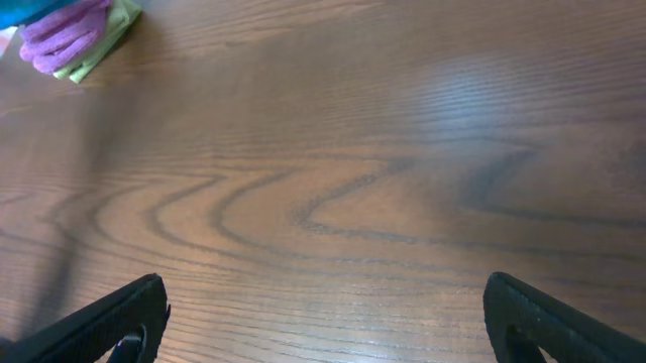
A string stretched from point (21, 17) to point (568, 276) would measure 696 mm.
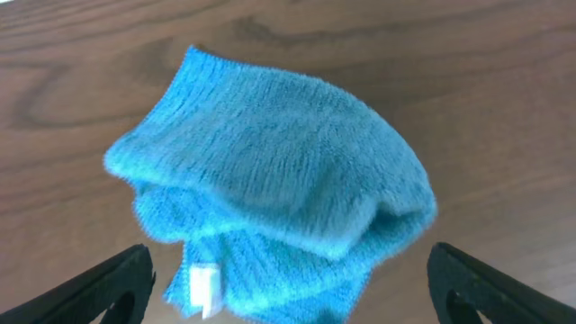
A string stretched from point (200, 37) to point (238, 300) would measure 175 mm.
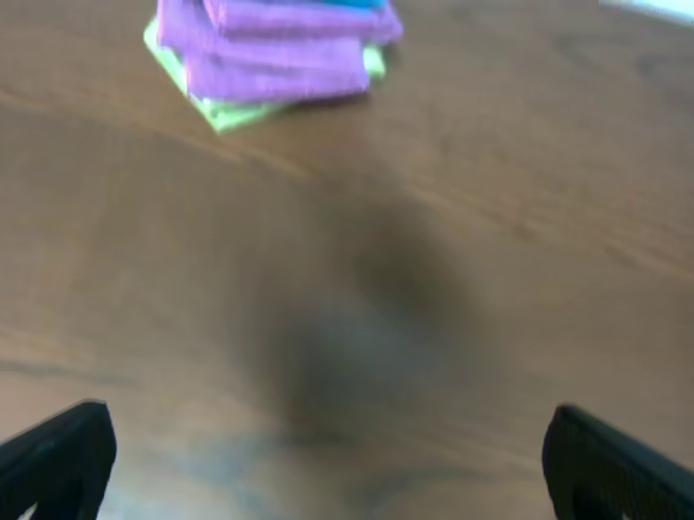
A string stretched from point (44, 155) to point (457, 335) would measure 333 mm.
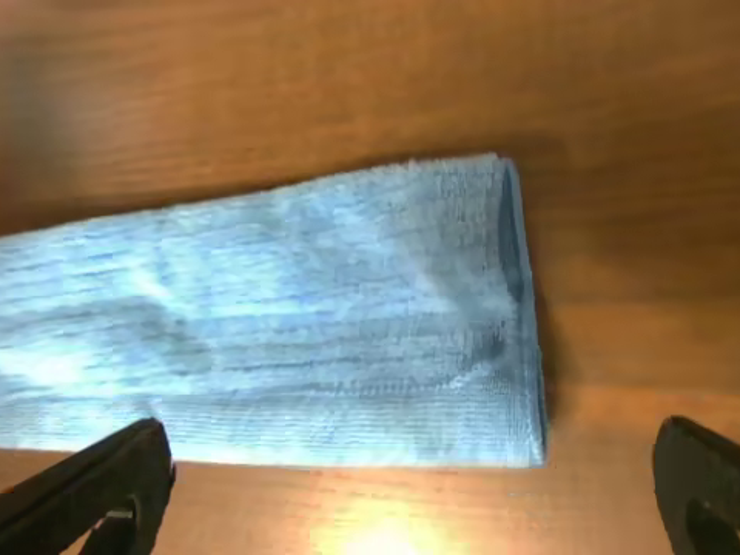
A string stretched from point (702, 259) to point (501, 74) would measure 101 mm.
